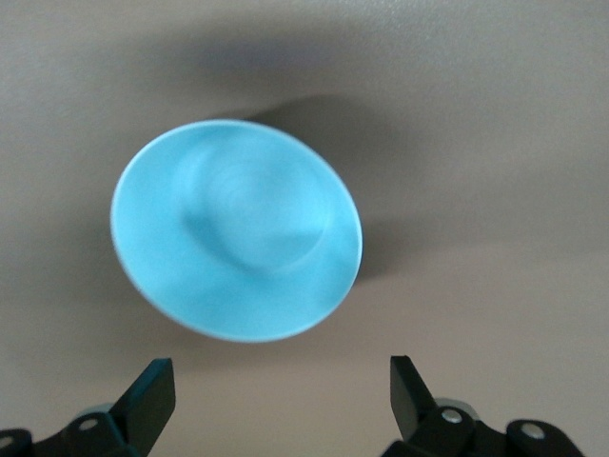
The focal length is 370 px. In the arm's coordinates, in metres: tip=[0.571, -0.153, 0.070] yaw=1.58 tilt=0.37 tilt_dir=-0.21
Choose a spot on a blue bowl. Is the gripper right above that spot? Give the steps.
Blue bowl: at (235, 226)
Going straight down, the gripper lands at: (295, 286)
Error right in the image ≈ -0.038 m
Error up in the image ≈ 0.028 m
Image right, in the arm's axes = (cos(yaw), sin(yaw)) = (cos(1.58), sin(1.58)) = (-0.009, 1.000)
Image up, in the arm's axes = (-sin(yaw), cos(yaw)) = (-1.000, -0.009)
Move = error right × image right + error up × image up = -0.038 × (-0.009, 1.000) + 0.028 × (-1.000, -0.009) = (-0.028, -0.038) m
Goal = tip + move = (0.571, -0.153) + (-0.028, -0.038) = (0.543, -0.191) m
Length of the move = √((-0.028)² + (-0.038)²) = 0.047 m
Lined up (within 0.02 m)? 0.047 ≥ 0.02, so no
